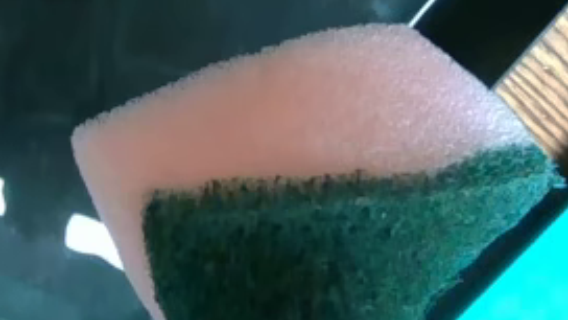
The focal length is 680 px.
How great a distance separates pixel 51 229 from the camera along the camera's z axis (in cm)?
21.2

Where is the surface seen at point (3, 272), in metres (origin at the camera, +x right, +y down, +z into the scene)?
(-0.088, 0.035, 0.216)

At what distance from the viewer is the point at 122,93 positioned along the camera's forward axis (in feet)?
0.64

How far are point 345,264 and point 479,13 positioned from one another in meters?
0.14

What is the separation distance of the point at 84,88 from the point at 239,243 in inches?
5.55

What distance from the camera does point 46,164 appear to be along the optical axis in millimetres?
201

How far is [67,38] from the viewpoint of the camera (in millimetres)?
183

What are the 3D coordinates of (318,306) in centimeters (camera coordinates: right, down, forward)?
(0.3, 1.4, 6.6)

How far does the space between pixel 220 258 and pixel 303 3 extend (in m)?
0.14

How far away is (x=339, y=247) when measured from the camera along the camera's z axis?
0.07 meters

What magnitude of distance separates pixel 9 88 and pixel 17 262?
0.195 ft

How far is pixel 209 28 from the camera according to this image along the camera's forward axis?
0.623 feet

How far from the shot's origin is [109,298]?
0.23 metres

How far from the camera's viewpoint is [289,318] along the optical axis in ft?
0.22

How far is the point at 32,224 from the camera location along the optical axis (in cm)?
21.0

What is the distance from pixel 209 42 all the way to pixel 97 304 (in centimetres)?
9.9

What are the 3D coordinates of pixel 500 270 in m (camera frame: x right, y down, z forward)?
(0.080, 0.041, 0.254)
